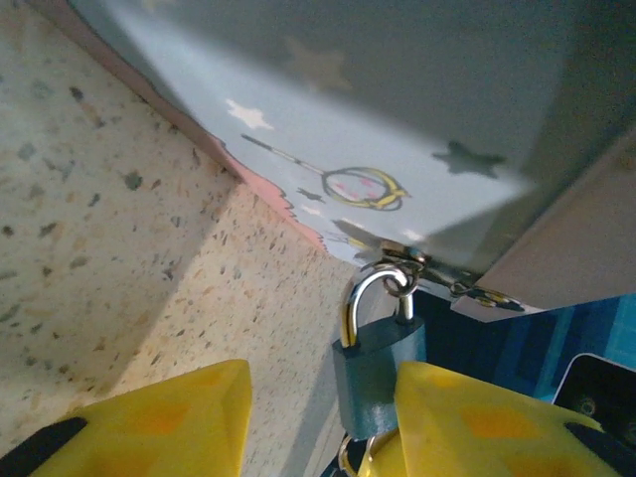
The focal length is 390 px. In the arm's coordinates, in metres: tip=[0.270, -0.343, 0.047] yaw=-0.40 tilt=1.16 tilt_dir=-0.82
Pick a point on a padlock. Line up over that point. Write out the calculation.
Padlock: pixel (370, 353)
Going straight down, the gripper lands at: (323, 380)
Error right in the picture ≈ 0.008 m
Error up in the picture ≈ 0.007 m
Picture right, in the arm's axes = (cos(yaw), sin(yaw)) = (cos(-0.40), sin(-0.40)) = (0.921, -0.389)
Picture up, in the arm's axes = (-sin(yaw), cos(yaw)) = (0.389, 0.921)
Move = error right * picture right + error up * picture up = 0.008 * (0.921, -0.389) + 0.007 * (0.389, 0.921) = (0.010, 0.003) m
Target = tip + move = (0.270, -0.343) + (0.010, 0.003) = (0.280, -0.340) m
Distance to move = sqrt(0.010^2 + 0.003^2) = 0.010 m
Lined up to begin with (within 0.02 m)? 0.010 < 0.02, so yes
